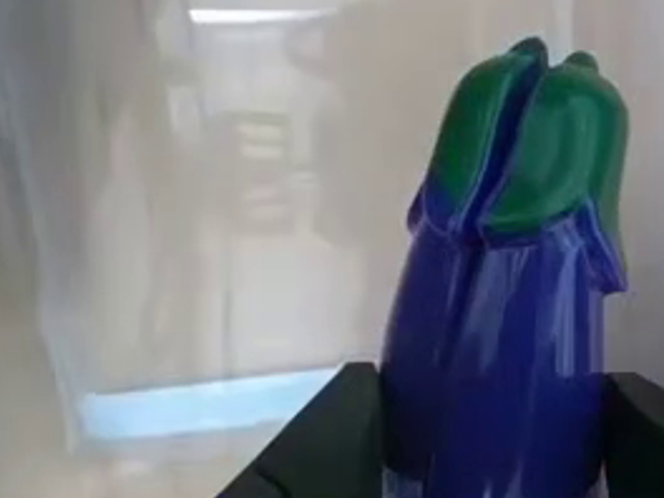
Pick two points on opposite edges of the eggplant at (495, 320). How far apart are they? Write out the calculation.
True size ≈ 2.5 cm
Edge pixels: (394, 307), (601, 335)
Size in the image = √((601 - 394)² + (335 - 307)²) = 209 px
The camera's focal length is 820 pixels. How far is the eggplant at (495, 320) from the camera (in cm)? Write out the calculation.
Distance from the camera = focal length × true size / size in the image = 820 × 2.5 / 209 = 9.8 cm
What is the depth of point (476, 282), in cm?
9.5
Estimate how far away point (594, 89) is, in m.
0.096
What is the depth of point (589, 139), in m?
0.094
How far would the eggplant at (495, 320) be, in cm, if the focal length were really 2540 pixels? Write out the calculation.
Distance from the camera = focal length × true size / size in the image = 2540 × 2.5 / 209 = 30.4 cm
